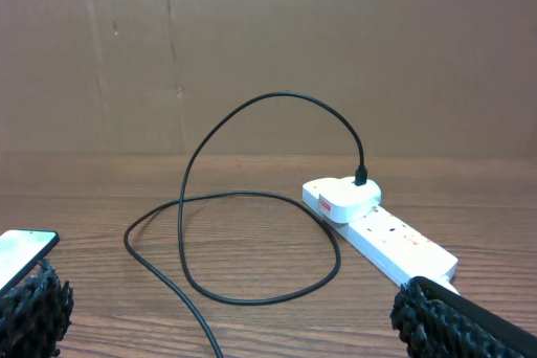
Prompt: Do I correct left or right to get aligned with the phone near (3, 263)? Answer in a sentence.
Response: In this image, the phone near (3, 263) sits on the gripper's left.

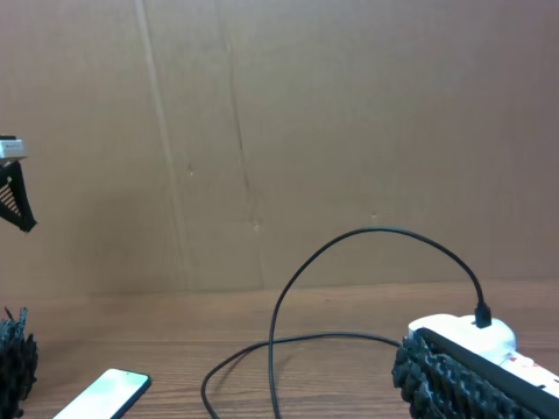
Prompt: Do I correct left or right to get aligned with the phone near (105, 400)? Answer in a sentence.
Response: In this image, the phone near (105, 400) sits on the gripper's left.

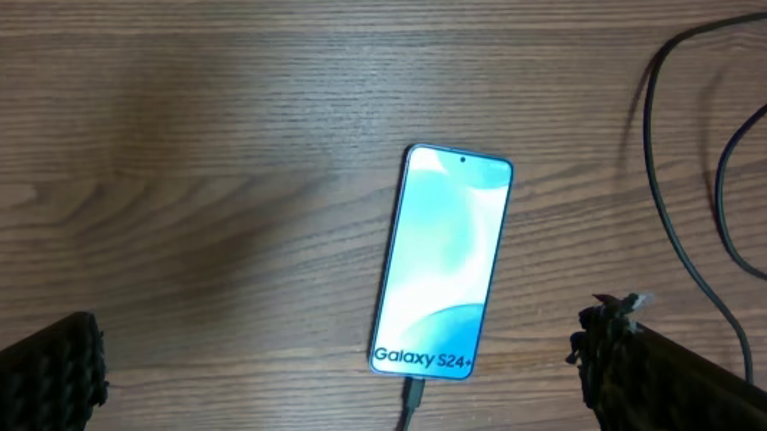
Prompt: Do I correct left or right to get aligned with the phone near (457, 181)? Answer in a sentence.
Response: In this image, the phone near (457, 181) sits on the gripper's right.

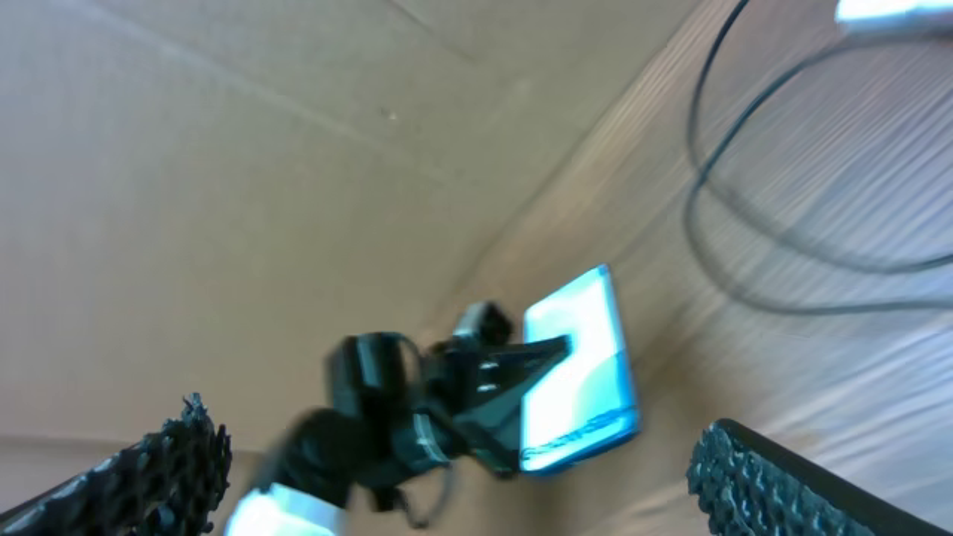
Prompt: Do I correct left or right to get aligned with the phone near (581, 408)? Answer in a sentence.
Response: In this image, the phone near (581, 408) sits on the gripper's right.

